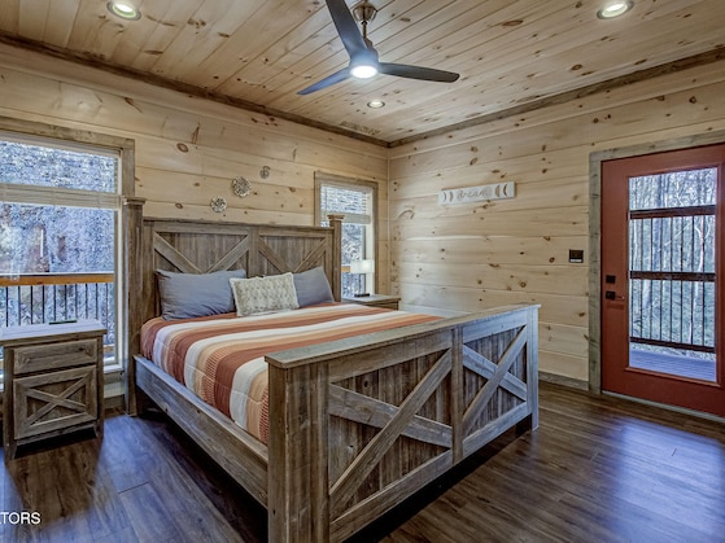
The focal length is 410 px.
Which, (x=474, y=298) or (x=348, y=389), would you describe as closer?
(x=348, y=389)

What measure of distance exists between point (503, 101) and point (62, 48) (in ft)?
12.5

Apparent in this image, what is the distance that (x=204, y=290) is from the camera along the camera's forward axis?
3252 mm

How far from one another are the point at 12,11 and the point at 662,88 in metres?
4.70

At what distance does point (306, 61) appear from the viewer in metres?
3.17

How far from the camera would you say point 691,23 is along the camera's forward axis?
2.75m

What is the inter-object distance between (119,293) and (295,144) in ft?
7.69

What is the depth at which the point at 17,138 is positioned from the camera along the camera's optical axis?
9.13 feet

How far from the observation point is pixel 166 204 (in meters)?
3.50

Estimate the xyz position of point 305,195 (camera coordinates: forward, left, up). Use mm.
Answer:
(4561, 654, 868)

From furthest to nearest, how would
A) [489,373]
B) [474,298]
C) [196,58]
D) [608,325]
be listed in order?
[474,298]
[608,325]
[196,58]
[489,373]

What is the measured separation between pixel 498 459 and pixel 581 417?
1.09 metres

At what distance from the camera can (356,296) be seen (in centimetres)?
490

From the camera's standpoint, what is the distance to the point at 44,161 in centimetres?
292

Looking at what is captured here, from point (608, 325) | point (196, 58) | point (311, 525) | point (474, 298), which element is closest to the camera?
point (311, 525)

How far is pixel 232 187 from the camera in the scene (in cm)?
393

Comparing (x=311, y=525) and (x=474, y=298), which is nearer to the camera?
(x=311, y=525)

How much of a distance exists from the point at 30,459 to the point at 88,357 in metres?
0.66

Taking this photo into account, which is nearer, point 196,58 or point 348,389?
point 348,389

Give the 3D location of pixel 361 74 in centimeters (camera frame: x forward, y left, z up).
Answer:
(255, 1, 124)

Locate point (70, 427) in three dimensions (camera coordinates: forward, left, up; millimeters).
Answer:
(2569, 1925, -1025)

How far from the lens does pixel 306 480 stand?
1508 mm

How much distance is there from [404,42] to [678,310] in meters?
2.99
